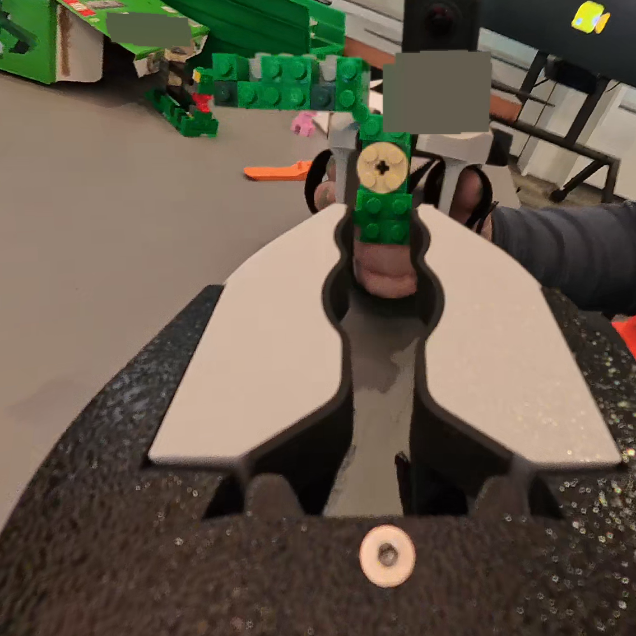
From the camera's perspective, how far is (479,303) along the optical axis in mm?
87

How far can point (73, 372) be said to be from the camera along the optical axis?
0.20 meters

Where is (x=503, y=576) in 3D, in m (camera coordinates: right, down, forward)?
(0.020, 0.027, 0.051)

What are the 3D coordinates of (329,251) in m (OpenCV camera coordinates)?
(0.003, -0.017, 0.105)

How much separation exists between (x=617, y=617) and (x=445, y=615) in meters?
0.02

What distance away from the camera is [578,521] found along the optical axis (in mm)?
57

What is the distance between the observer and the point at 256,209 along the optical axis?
1.127 ft

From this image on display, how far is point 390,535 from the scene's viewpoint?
0.06 m

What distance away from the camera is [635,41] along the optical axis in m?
2.07

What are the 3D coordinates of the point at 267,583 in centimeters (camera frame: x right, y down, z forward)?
(-0.4, 2.7, 5.4)

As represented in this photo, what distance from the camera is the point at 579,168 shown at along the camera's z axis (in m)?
3.14

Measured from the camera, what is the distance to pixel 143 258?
0.866 ft

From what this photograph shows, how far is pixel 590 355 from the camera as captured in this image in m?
0.07
